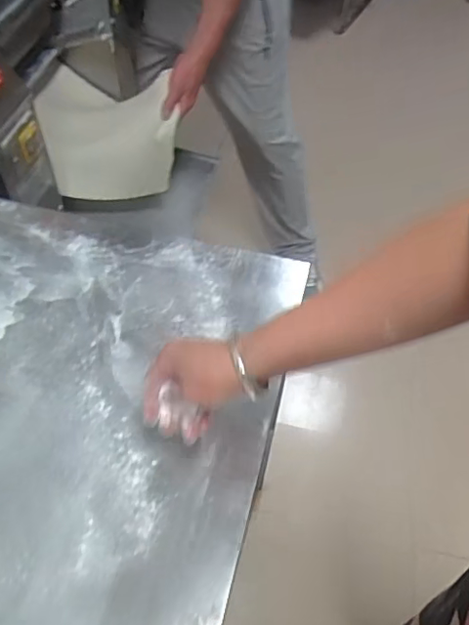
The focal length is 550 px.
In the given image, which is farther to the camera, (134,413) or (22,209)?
(22,209)

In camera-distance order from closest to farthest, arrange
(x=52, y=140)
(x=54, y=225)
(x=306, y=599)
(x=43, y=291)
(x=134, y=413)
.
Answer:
1. (x=134, y=413)
2. (x=43, y=291)
3. (x=54, y=225)
4. (x=52, y=140)
5. (x=306, y=599)

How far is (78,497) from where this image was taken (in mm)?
531

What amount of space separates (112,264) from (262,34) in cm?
75.4

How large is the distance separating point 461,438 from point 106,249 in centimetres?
90.5

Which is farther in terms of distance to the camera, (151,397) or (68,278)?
(68,278)

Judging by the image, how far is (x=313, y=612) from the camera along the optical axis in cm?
117.3

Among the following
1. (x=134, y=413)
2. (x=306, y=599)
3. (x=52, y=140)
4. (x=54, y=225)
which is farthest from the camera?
(x=306, y=599)

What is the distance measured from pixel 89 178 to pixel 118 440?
2.230 feet

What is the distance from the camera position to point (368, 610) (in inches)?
45.89

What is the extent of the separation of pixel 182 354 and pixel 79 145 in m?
0.72

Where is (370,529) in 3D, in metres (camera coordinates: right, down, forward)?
(0.315, 0.504, 1.219)

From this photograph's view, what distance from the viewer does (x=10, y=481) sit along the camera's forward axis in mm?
538

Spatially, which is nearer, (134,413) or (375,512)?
(134,413)

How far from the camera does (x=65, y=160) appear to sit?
1.07 metres

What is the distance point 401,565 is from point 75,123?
3.772 ft

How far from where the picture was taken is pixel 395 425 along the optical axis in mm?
1235

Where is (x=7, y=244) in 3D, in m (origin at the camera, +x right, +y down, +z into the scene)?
(-0.303, -0.088, 0.748)

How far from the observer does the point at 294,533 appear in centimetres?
122.9

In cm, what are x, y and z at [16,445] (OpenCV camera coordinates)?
(-22.9, 14.1, 56.5)

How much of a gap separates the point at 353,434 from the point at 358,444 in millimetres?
28

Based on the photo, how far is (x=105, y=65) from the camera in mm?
1263

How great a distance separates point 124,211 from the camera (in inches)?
48.82
